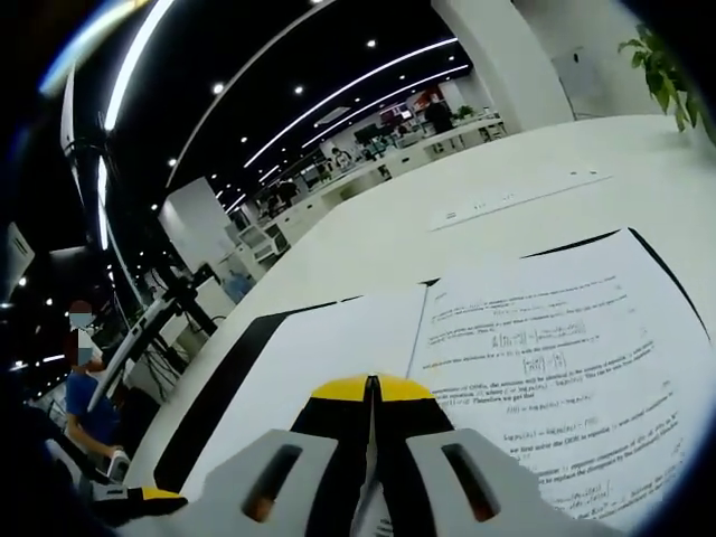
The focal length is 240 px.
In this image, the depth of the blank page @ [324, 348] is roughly 0.191 metres.
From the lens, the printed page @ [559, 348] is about 0.083 metres away.
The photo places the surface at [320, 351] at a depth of 0.190 metres.
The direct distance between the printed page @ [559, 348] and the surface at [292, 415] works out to 0.171 metres.
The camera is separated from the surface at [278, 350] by 0.230 metres.
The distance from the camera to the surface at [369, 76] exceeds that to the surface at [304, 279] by 3.296 metres.
